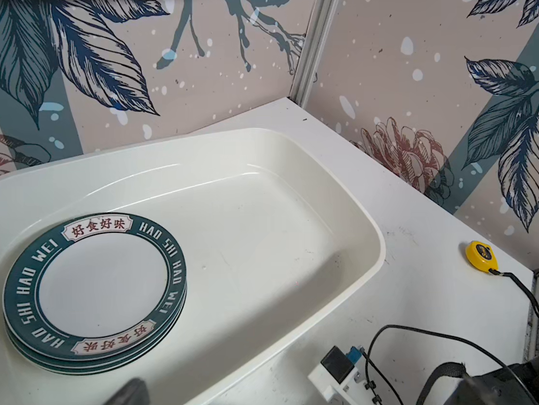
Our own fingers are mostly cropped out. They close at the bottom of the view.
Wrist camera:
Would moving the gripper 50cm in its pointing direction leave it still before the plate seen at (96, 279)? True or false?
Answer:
false
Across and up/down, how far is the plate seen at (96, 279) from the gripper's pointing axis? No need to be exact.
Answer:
The gripper should go 24cm to the left and 16cm down.
